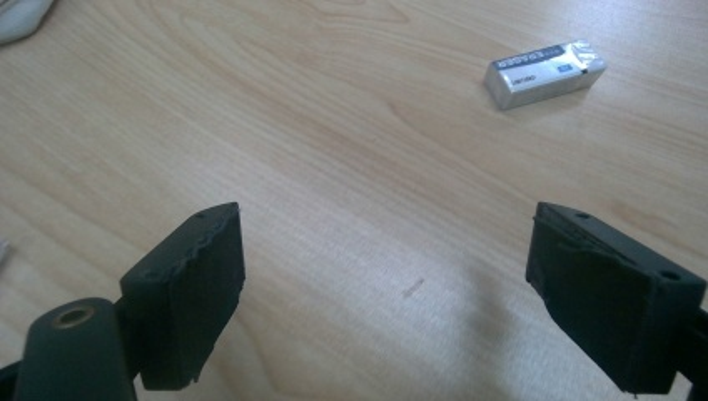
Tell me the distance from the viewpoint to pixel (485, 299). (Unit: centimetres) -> Depth: 11.6 cm.
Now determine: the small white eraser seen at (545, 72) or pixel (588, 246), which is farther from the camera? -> The small white eraser seen at (545, 72) is more distant.
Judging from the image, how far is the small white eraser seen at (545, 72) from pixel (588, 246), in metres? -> Best guess: 0.096 m.
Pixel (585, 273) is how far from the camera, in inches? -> About 2.9 in.
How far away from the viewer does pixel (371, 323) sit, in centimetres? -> Roughly 11.4 cm.
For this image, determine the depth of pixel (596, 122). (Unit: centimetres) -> Estimated at 14.5 cm.
